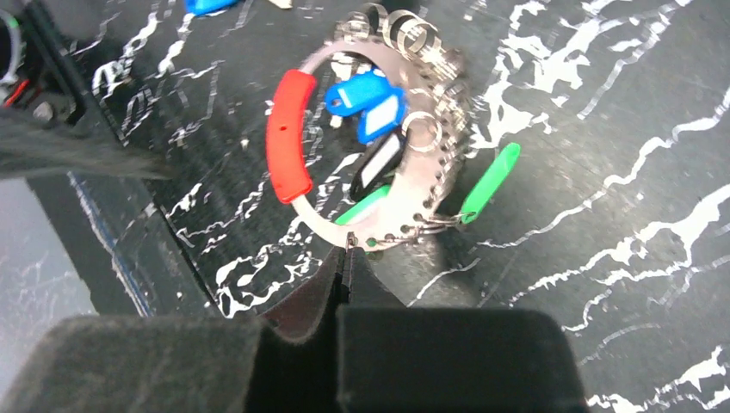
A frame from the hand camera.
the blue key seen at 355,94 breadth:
0.018 m
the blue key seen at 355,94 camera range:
0.199 m
